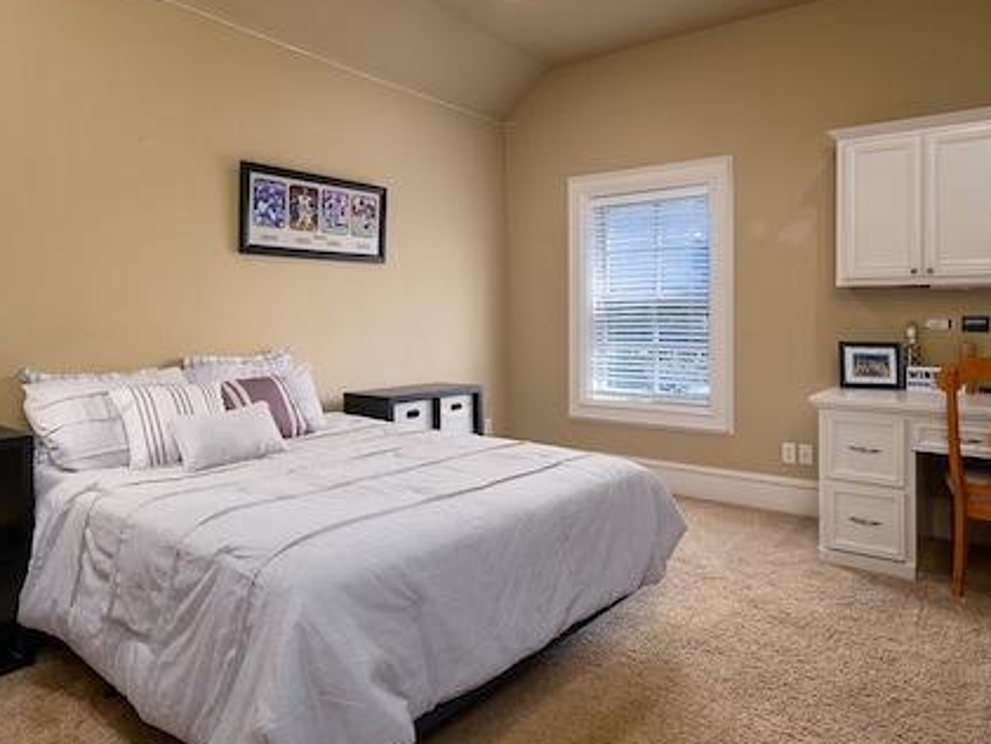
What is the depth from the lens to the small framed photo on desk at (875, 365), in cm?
380.9
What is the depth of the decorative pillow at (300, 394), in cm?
349.0
